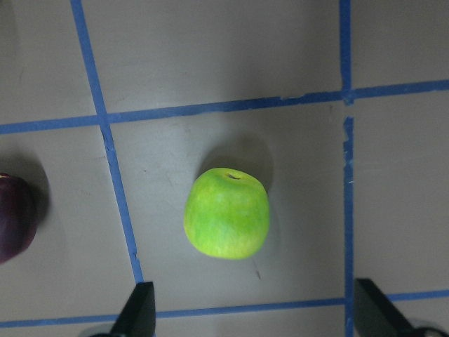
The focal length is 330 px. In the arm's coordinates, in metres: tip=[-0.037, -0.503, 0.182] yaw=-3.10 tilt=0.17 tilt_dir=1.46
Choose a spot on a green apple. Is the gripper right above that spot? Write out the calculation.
Green apple: pixel (226, 213)
Spot straight below the gripper: (245, 197)
Offset right in the image ≈ -0.015 m
Offset up in the image ≈ -0.011 m
Image right, in the arm's axes = (cos(yaw), sin(yaw)) = (cos(-3.10), sin(-3.10)) = (-0.999, -0.042)
Image up, in the arm's axes = (-sin(yaw), cos(yaw)) = (0.042, -0.999)
Move = offset right × image right + offset up × image up = -0.015 × (-0.999, -0.042) + (-0.011) × (0.042, -0.999) = (0.015, 0.012) m
Goal = tip + move = (-0.037, -0.503) + (0.015, 0.012) = (-0.022, -0.491) m
Distance to move = √(0.015² + 0.012²) = 0.019 m
Lined up (within 0.02 m)? 0.019 < 0.02, so yes
